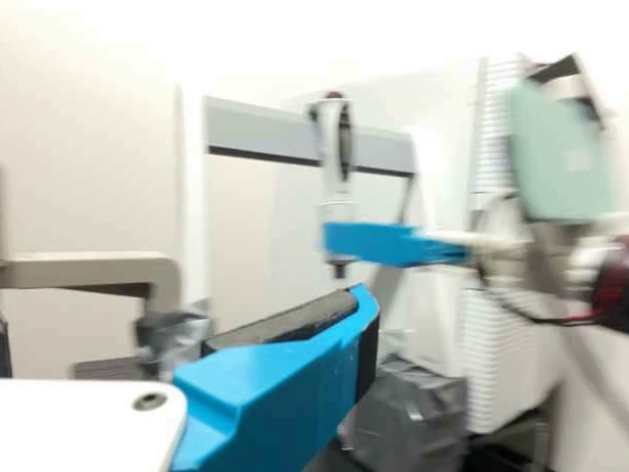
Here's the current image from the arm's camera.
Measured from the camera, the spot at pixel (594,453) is 71.2cm away.
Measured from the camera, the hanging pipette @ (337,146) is 43.1cm away.
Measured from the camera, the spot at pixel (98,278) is 32.3cm away.
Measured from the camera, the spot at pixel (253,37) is 92.8cm away.
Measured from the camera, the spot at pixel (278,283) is 74.0cm away.
